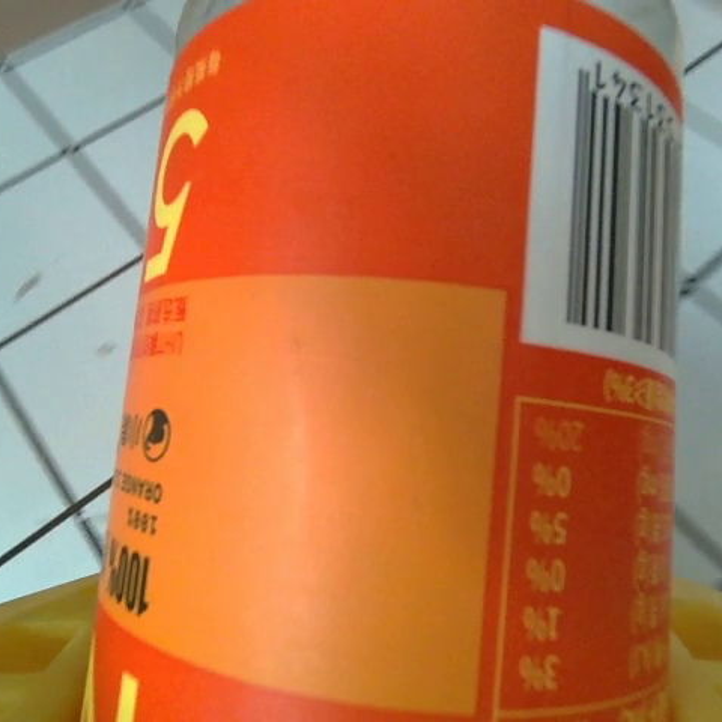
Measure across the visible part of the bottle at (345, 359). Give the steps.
Physical span: about 6.1 cm
Opposite edges: (132, 356), (672, 366)
Span in pixels = sqrt((672 - 132)^2 + (366 - 356)^2) = 540 px
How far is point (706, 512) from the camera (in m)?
0.252
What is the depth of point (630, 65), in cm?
6.3
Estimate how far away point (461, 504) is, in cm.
5.2
